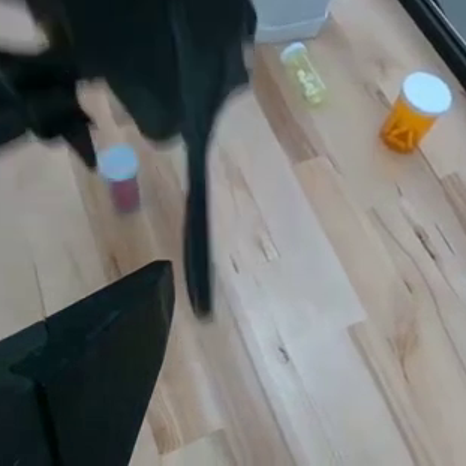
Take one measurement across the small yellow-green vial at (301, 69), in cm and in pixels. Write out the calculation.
Actual size ~ 6.4 cm
Endpoints: (289, 45), (318, 104)
Size in pixels = sqrt((318 - 289)**2 + (104 - 45)**2) = 66 px
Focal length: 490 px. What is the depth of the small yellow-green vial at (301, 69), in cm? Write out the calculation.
Distance from the camera = focal length * actual size / size in pixels = 490 * 6.4 / 66 = 47.5 cm
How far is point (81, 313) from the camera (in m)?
0.078
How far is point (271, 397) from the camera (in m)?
0.339
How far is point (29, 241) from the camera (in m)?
0.361
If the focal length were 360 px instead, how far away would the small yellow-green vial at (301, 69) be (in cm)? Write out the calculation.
Distance from the camera = focal length * actual size / size in pixels = 360 * 6.4 / 66 = 34.9 cm
